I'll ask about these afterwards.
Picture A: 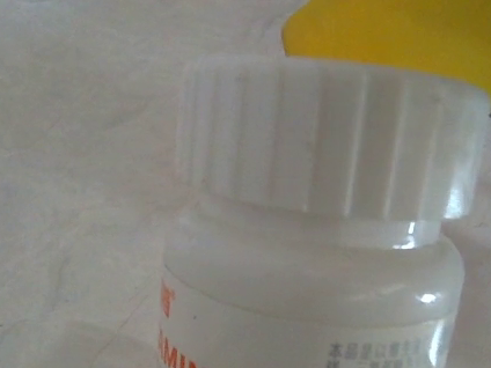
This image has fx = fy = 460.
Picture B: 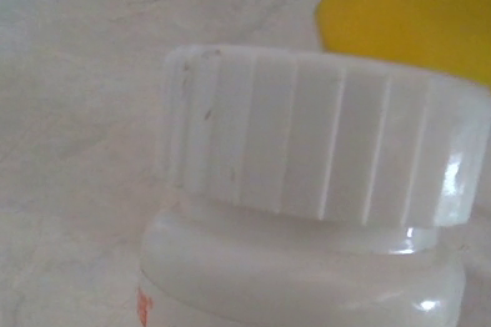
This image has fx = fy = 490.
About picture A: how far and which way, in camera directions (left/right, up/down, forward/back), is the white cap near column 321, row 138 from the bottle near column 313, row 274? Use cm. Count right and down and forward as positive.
+0.1, -1.4, -0.3
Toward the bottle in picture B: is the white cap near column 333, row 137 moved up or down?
down
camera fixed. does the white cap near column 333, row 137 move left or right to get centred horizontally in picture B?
left
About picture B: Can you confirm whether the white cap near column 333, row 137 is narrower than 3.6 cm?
yes
